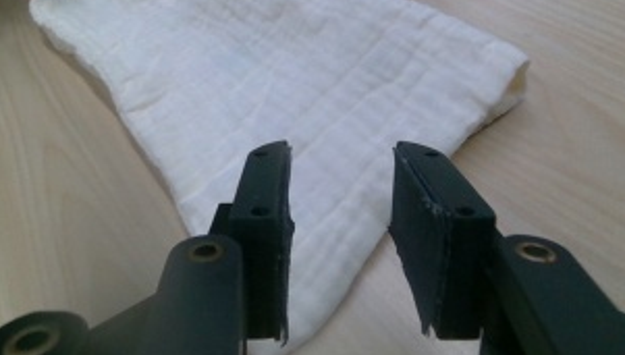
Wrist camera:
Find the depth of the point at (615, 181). 6 in
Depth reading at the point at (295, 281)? 6 in
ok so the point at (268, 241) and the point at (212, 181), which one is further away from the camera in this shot The point at (212, 181)
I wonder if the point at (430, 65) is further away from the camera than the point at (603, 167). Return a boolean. True
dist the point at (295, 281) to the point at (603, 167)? 5 in
